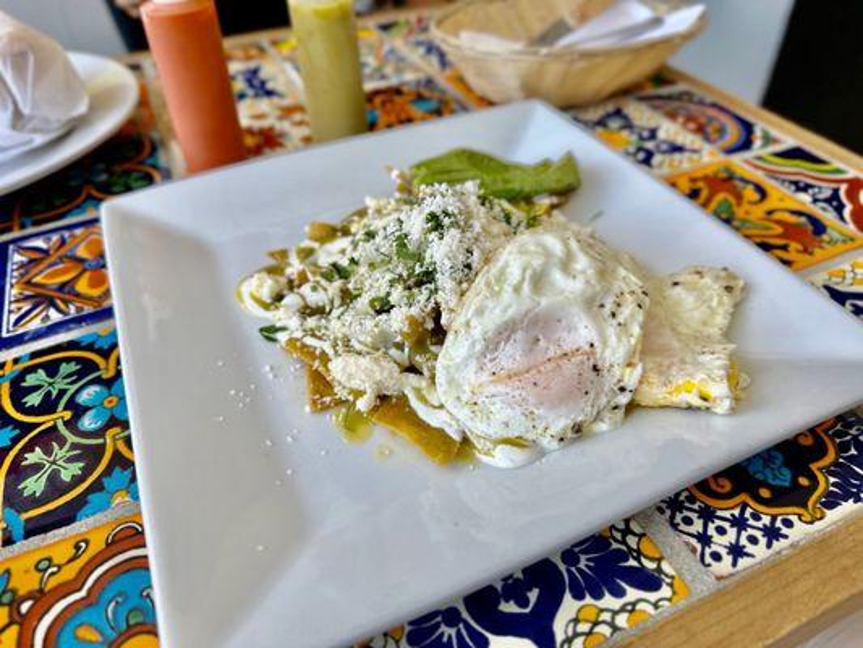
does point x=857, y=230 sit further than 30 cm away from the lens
yep
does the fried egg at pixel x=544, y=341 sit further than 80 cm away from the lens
nope
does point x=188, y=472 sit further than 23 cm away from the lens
yep
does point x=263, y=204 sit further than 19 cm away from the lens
yep
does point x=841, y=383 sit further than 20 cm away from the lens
yep
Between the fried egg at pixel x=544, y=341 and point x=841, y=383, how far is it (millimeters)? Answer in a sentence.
The estimated distance from the fried egg at pixel x=544, y=341 to point x=841, y=383 is 110 mm.
